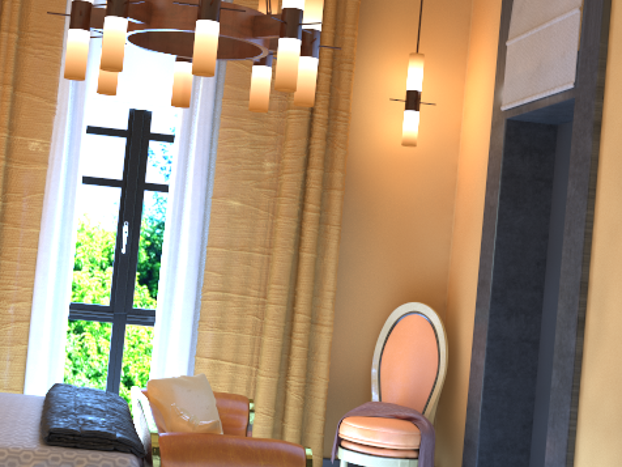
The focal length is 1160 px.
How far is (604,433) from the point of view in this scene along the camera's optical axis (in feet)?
15.9

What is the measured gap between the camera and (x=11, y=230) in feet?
20.7

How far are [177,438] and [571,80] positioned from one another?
2465 mm

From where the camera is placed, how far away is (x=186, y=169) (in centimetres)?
656

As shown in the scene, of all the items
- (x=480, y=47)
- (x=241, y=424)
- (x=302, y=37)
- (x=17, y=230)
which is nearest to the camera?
(x=302, y=37)

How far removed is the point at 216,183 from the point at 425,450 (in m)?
1.85

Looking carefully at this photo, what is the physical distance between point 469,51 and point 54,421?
3.71 meters

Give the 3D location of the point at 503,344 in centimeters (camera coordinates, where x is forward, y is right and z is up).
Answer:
(616, 100, -58)

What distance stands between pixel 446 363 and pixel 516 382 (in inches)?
20.7

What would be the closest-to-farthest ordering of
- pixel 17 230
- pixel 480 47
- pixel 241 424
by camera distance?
pixel 241 424 < pixel 17 230 < pixel 480 47

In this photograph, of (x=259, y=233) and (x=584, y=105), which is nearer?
(x=584, y=105)

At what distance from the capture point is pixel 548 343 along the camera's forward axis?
240 inches

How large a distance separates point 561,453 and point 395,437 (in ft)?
3.94

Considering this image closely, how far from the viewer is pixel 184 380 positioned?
5.62 metres

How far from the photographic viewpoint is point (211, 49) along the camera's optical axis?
4.26 meters

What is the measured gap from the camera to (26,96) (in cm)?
631

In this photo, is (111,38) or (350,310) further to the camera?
(350,310)

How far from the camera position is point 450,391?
22.1 feet

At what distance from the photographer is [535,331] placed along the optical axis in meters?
6.19

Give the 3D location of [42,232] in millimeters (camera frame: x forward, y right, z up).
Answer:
(6320, -1484, 7)

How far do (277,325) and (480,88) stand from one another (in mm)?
1790

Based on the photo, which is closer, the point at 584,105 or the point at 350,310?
the point at 584,105

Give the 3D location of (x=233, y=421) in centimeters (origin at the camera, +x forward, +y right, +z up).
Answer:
(579, -39, -94)
